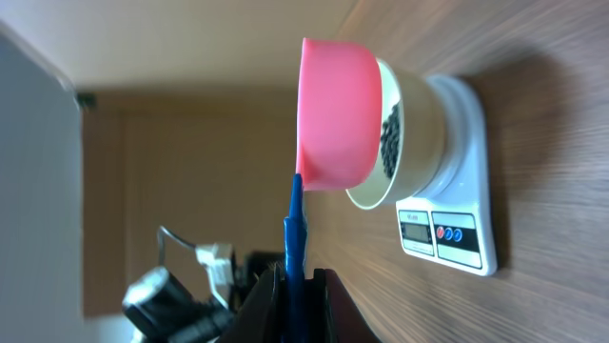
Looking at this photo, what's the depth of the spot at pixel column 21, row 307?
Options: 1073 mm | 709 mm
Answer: 1073 mm
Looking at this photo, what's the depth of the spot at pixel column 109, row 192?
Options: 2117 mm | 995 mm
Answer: 995 mm
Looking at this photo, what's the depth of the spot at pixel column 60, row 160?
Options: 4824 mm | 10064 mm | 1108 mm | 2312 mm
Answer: 1108 mm
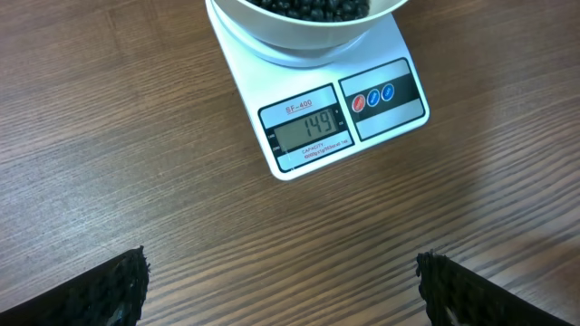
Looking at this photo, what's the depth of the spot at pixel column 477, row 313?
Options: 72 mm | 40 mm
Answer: 72 mm
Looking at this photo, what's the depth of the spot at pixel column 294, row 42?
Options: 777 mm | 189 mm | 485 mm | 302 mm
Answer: 189 mm
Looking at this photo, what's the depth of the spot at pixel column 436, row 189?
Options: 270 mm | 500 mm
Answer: 270 mm
